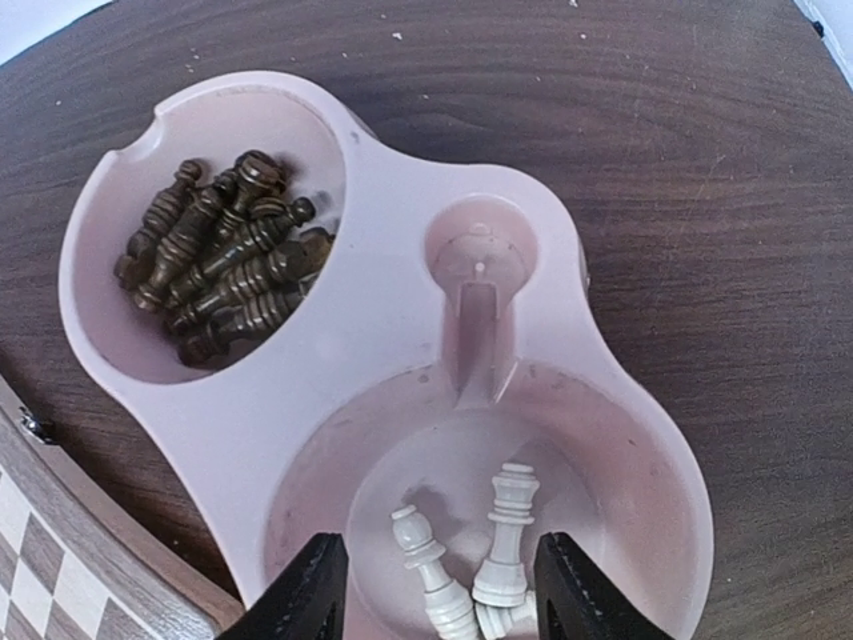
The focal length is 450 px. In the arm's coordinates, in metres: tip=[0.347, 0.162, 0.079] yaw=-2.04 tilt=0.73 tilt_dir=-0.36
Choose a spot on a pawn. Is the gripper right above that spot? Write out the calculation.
Pawn: at (499, 580)
Where the gripper would land: (456, 522)
Error right in the picture ≈ 0.015 m
Error up in the picture ≈ -0.018 m
Picture right, in the arm's axes = (cos(yaw), sin(yaw)) = (cos(-2.04), sin(-2.04)) = (-0.452, -0.892)
Picture up, in the arm's axes = (-sin(yaw), cos(yaw)) = (0.892, -0.452)
Move = error right × picture right + error up × picture up = 0.015 × (-0.452, -0.892) + (-0.018) × (0.892, -0.452) = (-0.023, -0.005) m
Goal = tip + move = (0.347, 0.162) + (-0.023, -0.005) = (0.324, 0.157) m
Distance to move = √((-0.023)² + (-0.005)²) = 0.024 m
Lined up (within 0.02 m)? 0.024 ≥ 0.02, so no
